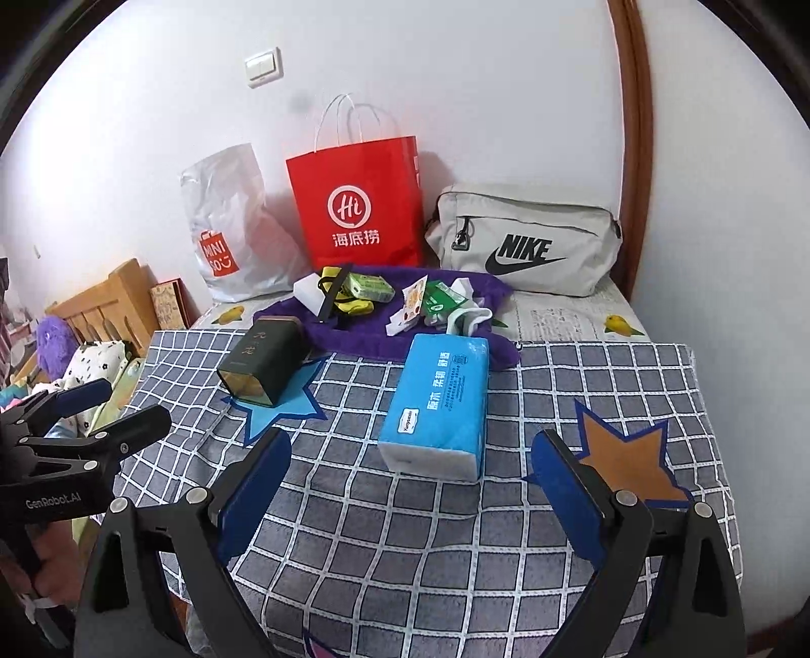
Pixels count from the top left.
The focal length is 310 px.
If the blue pack were picked up and set down at the dark green box near (257, 371), it would have traveled across the image to the left.
Relative to the purple towel near (361, 336), the blue pack near (434, 428) is, in the camera's directions, 8.8 centimeters to the right, 8.3 centimeters down and 15.0 centimeters back.
depth from camera, the blue pack vs the green packet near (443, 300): closer
The side of the image the green packet must move toward to reach the dark green box near (257, 371) is the left.
